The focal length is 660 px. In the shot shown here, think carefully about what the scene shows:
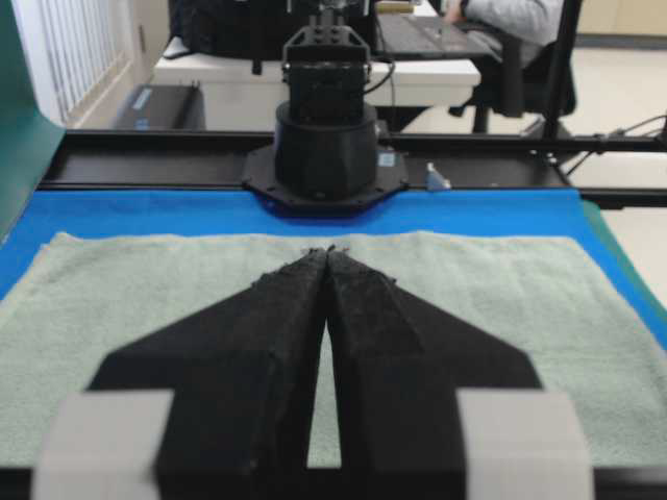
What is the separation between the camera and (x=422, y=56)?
1319 mm

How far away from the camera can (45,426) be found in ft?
0.294

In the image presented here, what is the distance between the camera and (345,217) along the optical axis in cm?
64.3

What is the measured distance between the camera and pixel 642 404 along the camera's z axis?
0.089 m

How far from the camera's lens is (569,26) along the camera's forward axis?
0.781 meters

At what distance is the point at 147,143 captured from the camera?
2.591 feet

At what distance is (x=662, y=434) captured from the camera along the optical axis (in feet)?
0.293

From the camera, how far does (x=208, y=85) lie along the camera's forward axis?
1251mm

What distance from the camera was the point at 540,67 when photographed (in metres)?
1.804
